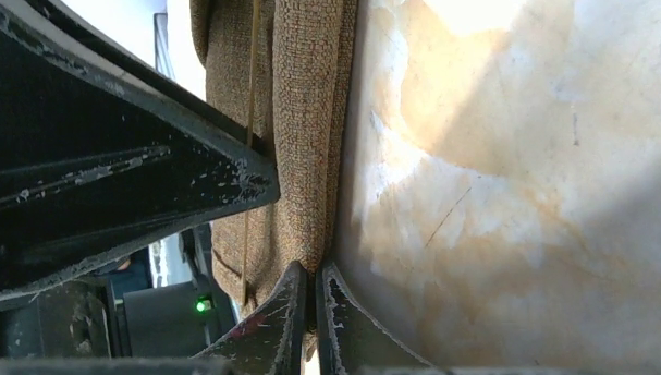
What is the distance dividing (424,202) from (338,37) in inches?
1.77

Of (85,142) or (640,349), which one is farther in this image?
(85,142)

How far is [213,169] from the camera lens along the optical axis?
0.424 feet

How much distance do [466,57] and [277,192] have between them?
74 mm

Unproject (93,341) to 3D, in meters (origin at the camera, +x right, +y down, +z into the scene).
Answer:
(-0.151, 0.098, 0.293)

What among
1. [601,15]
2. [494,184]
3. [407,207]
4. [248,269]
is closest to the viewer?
[601,15]

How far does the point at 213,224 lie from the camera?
207 mm

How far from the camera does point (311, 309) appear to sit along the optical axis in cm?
10.0

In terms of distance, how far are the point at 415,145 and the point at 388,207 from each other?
2.0cm

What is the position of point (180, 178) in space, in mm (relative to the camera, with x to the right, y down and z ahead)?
(-40, -2, 126)

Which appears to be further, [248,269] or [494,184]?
[248,269]

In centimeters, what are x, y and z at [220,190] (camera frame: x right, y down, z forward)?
(-3.1, 0.1, 13.3)

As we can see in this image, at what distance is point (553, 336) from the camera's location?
0.246 ft

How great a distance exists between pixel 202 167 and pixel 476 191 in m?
0.074

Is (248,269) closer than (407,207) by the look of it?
No

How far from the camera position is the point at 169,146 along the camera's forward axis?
12.0 cm

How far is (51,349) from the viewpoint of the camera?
0.891 ft

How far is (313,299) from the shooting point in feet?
0.345

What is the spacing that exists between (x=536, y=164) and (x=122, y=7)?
48.5cm

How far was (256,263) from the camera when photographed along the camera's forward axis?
0.173 meters

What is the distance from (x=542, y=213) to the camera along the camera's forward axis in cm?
7.4

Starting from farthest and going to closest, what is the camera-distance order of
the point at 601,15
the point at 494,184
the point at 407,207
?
the point at 407,207 > the point at 494,184 > the point at 601,15

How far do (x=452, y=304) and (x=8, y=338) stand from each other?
0.934ft
